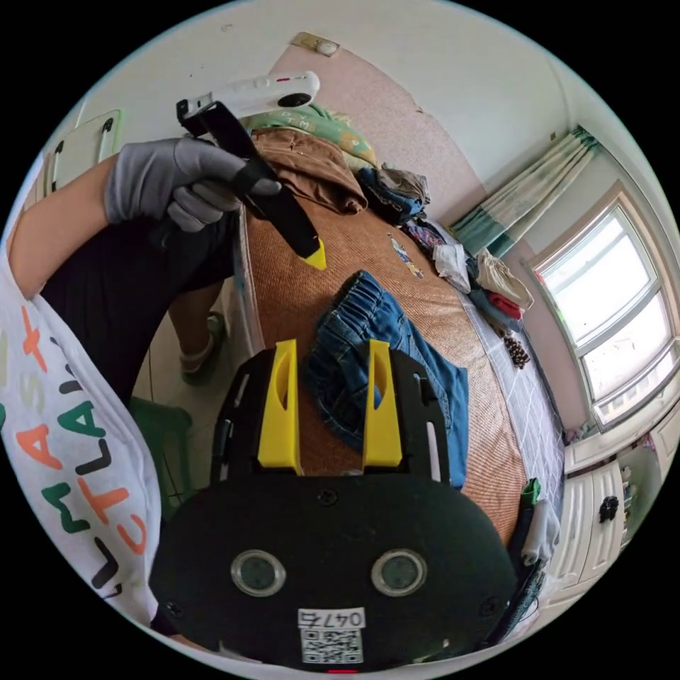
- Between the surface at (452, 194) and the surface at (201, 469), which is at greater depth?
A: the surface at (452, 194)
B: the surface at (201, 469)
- A
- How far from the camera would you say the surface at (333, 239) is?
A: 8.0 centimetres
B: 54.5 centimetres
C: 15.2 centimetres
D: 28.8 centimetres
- B
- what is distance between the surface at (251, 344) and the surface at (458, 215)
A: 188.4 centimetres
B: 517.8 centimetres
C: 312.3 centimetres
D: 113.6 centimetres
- C
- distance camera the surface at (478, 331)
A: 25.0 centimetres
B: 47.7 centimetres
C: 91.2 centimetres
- C
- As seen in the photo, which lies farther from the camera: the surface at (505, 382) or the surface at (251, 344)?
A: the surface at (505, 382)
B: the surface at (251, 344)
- A
